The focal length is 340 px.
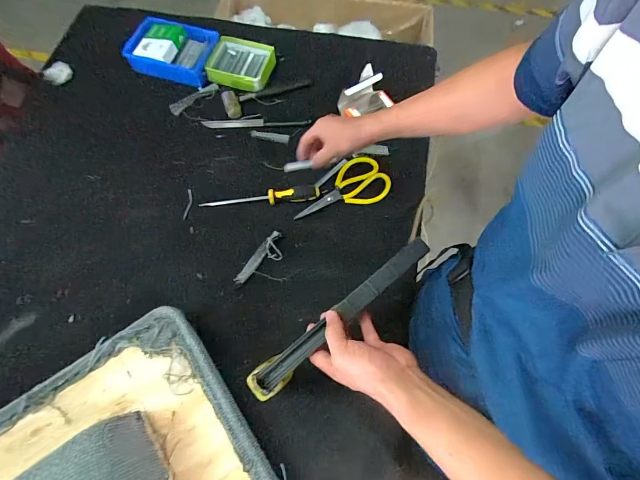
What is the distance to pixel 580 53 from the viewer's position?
0.28m

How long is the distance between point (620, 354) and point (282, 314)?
1.662 feet

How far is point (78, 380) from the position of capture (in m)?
0.54

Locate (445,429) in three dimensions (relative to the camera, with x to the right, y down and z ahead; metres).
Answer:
(0.119, 0.180, 0.324)

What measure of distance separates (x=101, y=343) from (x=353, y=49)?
0.85 m

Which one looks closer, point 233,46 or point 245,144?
point 245,144

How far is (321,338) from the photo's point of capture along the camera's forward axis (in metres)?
0.45

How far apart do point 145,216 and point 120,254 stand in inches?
3.52

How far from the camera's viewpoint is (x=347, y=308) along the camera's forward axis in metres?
0.47

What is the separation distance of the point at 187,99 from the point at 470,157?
851 mm

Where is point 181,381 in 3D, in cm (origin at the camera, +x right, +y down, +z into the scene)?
(-21.7, 22.1, 53.4)

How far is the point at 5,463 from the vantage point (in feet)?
1.62

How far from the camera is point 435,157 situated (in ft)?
3.58

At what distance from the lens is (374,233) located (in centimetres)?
70.7

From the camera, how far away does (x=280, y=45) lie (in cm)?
86.1

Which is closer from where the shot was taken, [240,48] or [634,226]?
[634,226]

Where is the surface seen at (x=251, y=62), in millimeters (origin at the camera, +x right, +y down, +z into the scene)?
(-174, -447, 861)

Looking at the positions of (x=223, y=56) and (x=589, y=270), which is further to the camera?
(x=223, y=56)

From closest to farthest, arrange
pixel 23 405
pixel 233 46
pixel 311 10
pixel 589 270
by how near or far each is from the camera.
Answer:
pixel 589 270 < pixel 23 405 < pixel 233 46 < pixel 311 10

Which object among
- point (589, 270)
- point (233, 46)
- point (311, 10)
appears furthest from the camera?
point (311, 10)

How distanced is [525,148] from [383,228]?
69.3cm

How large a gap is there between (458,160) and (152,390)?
103.5 cm

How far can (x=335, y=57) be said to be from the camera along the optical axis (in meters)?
0.87
